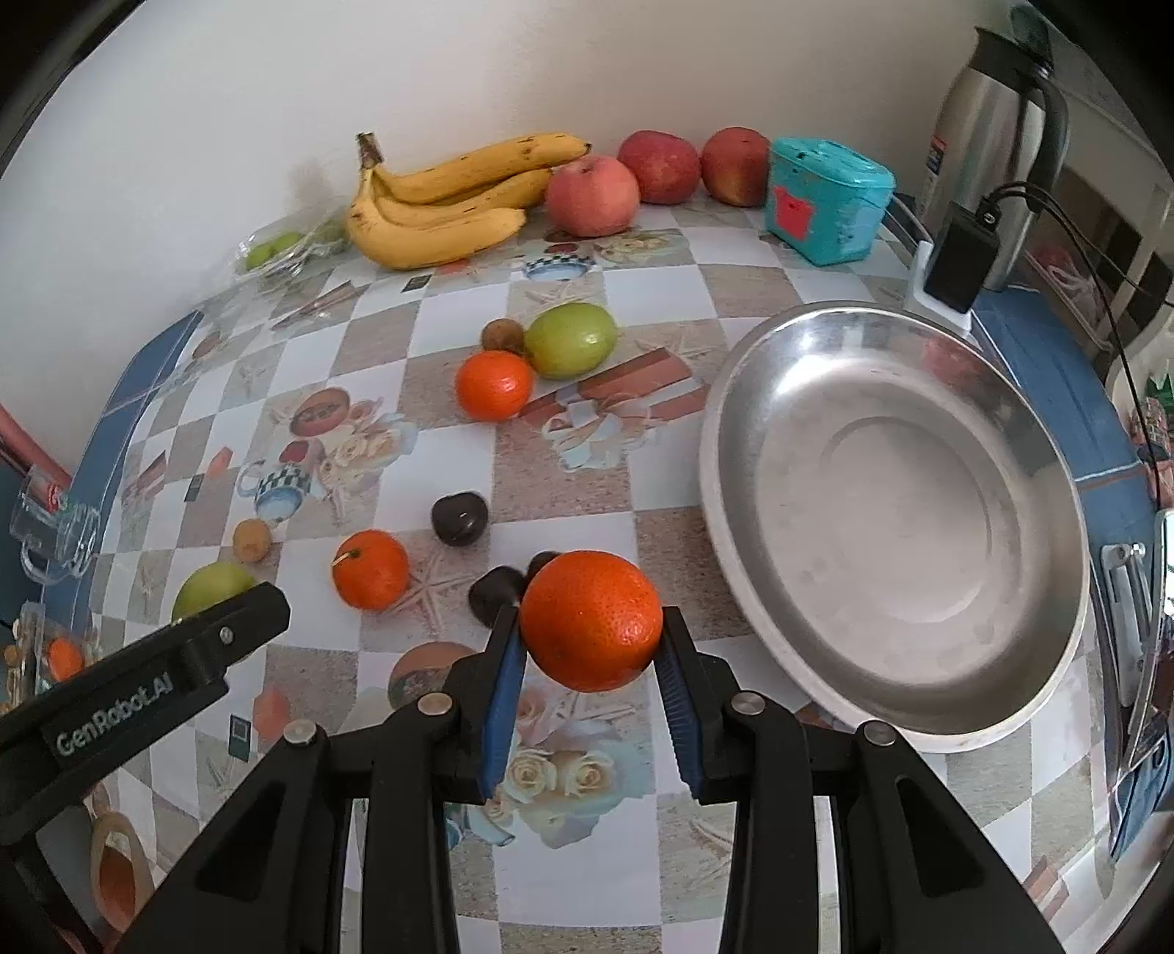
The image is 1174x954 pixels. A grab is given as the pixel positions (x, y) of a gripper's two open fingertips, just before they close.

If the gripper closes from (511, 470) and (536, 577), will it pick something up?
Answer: No

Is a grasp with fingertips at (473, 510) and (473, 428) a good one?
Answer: No

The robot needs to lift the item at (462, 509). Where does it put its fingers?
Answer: [[463, 487], [469, 570]]

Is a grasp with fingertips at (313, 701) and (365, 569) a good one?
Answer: No

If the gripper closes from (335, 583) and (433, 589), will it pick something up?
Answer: Yes

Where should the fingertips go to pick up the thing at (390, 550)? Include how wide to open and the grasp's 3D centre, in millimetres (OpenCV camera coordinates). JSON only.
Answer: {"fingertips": [[352, 633], [414, 524]], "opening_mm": 60, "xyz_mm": [-94, 34, 192]}

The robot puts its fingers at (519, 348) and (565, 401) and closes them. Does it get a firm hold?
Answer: Yes

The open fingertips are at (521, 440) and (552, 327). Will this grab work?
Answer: Yes

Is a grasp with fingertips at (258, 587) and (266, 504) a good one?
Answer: Yes

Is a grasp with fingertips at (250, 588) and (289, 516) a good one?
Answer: No

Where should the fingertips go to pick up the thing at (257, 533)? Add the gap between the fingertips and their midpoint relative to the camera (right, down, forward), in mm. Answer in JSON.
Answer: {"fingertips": [[241, 582], [276, 509]], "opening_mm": 49, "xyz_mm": [-192, 24, 213]}

